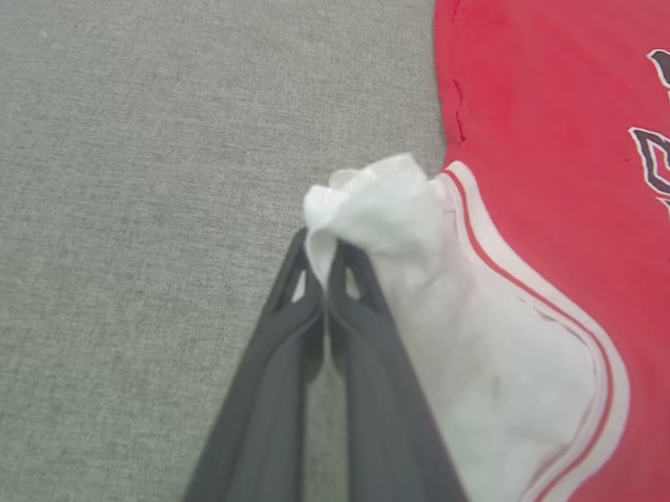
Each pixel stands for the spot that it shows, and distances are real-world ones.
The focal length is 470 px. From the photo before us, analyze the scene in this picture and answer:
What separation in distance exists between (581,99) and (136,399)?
245 mm

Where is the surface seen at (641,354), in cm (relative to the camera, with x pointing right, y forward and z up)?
(10.9, 16.3, -3.7)

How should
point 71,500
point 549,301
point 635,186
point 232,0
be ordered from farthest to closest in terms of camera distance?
1. point 232,0
2. point 635,186
3. point 549,301
4. point 71,500

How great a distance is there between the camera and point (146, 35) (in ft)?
0.756

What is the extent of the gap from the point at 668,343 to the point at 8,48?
12.54 inches

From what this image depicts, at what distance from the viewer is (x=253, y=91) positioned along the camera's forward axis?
8.48 inches

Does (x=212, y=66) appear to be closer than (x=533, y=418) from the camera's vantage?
No

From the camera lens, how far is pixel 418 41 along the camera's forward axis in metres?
0.250

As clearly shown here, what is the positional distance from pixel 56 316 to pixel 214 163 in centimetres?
8.0

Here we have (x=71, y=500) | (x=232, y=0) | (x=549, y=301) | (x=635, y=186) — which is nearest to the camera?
(x=71, y=500)

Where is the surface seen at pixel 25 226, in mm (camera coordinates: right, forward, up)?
(-116, 173, 9)

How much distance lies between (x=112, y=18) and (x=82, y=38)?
22 millimetres

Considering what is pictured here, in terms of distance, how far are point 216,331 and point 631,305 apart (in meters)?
0.155

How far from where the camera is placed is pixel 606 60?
0.252 metres

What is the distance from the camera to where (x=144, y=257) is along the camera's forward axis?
0.172 metres

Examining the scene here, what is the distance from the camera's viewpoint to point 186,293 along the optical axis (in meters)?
0.168

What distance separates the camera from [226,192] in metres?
0.186

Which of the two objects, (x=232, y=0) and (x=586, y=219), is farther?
(x=232, y=0)

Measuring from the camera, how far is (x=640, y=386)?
0.156 metres

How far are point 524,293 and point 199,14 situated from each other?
219 millimetres

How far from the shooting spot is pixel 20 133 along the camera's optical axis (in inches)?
7.56

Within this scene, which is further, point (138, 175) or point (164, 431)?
point (138, 175)

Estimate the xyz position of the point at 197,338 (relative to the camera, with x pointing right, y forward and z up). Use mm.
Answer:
(-47, 162, -30)
